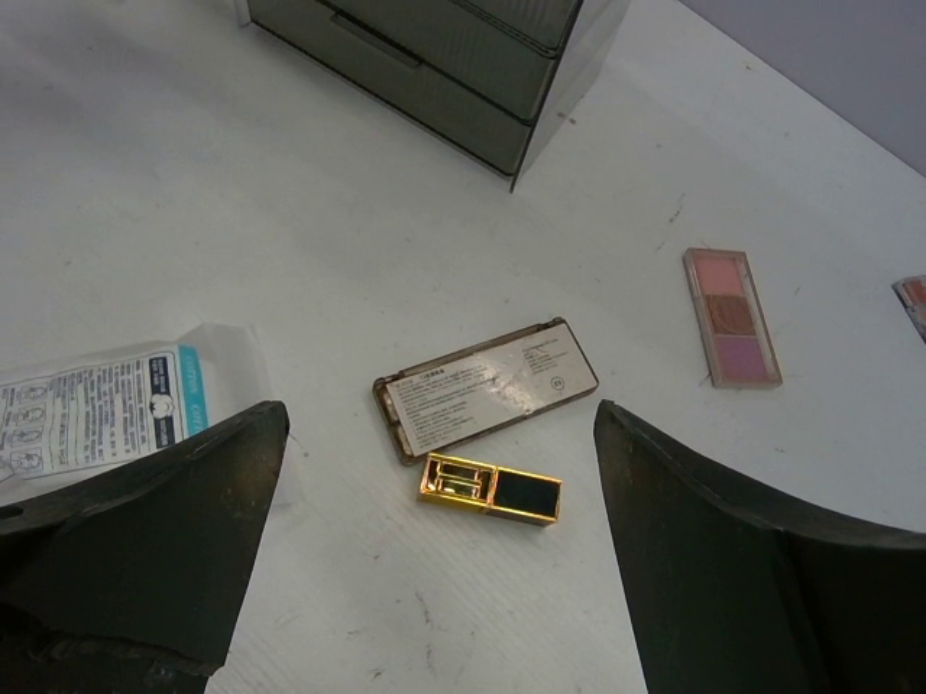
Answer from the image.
### Is the multicolour palette at (738, 343) at a distance of less than 20 centimeters from the tips of the gripper fingers?
A. Yes
B. No
B.

